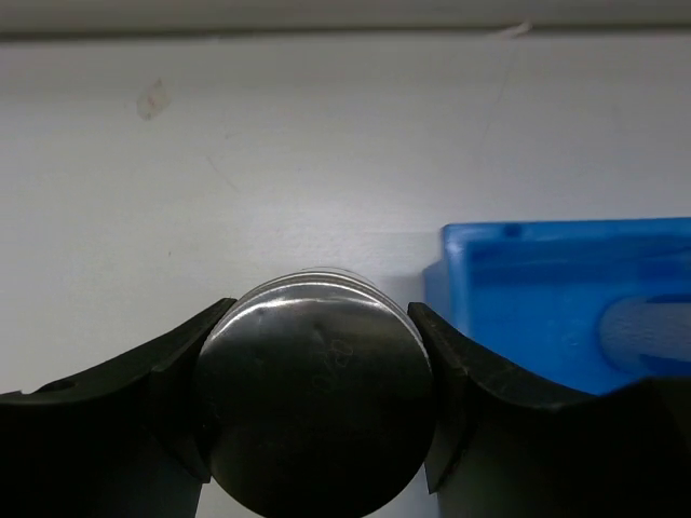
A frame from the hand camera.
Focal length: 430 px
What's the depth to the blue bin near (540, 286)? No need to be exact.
~0.33 m

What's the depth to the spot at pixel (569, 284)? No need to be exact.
~0.33 m

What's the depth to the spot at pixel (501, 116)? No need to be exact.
~0.35 m

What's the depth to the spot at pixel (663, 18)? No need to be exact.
~0.36 m

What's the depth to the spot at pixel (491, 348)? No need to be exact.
~0.32 m

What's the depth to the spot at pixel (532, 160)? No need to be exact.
~0.35 m

